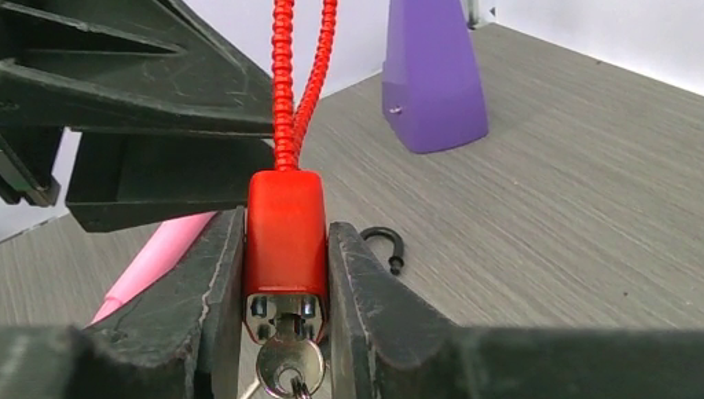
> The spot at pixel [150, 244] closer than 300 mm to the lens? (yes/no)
No
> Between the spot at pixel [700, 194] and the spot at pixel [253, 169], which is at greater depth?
spot at pixel [700, 194]
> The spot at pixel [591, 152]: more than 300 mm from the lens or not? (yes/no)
Yes
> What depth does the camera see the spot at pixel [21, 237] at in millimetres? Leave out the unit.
622
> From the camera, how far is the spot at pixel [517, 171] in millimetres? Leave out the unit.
579
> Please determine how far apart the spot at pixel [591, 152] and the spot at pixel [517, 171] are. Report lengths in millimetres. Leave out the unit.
74
